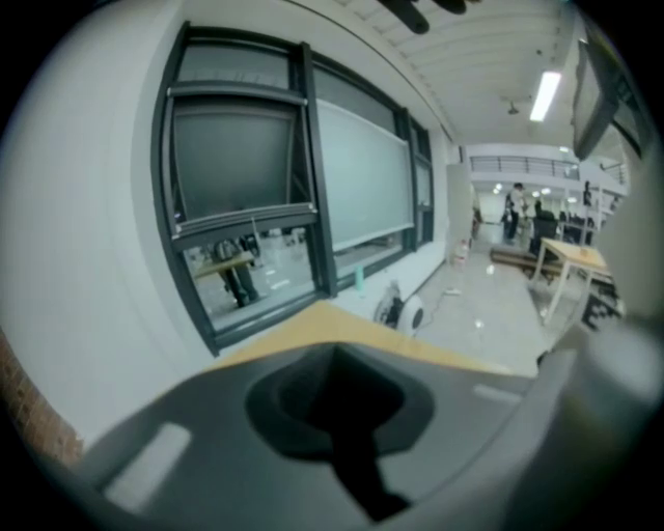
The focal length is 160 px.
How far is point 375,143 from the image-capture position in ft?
4.223

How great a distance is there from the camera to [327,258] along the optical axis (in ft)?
3.617

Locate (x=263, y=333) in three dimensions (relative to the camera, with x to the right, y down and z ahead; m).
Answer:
(-0.443, 0.438, 0.899)

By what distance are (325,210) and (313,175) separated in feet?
0.779

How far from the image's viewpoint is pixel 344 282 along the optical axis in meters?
1.333

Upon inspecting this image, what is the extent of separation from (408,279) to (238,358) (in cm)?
153.9

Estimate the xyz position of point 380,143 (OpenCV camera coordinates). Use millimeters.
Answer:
(490, -1252, 1332)

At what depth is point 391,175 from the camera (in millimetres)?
1531

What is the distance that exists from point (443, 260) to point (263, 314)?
2.690 meters

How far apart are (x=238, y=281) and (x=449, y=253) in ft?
10.084

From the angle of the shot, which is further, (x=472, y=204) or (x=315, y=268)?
(x=472, y=204)

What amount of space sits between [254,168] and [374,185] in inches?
41.42

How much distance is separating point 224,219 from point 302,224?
1.491 feet

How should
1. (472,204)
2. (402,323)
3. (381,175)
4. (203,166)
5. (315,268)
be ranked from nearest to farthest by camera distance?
(203,166)
(402,323)
(315,268)
(381,175)
(472,204)

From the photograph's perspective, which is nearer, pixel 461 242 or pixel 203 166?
pixel 203 166

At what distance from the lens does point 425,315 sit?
130.2cm

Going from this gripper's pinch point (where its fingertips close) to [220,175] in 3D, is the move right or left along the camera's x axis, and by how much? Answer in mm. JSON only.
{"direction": "left", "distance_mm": 703}

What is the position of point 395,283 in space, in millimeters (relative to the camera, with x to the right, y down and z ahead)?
(526, 157, 1240)

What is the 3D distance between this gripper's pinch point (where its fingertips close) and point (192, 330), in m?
0.840

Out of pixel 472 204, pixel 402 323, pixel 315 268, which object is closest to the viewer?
pixel 402 323

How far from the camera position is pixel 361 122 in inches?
44.74

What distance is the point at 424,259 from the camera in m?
1.824

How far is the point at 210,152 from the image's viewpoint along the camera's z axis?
66.9cm

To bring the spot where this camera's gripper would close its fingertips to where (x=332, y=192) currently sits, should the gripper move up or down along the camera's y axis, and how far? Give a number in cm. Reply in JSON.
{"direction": "up", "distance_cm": 60.1}

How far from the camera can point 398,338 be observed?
35.9 cm

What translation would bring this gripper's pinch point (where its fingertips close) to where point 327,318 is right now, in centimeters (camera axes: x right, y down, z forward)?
(-2.4, 11.5, 36.0)

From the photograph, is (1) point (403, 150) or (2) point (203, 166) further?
(1) point (403, 150)
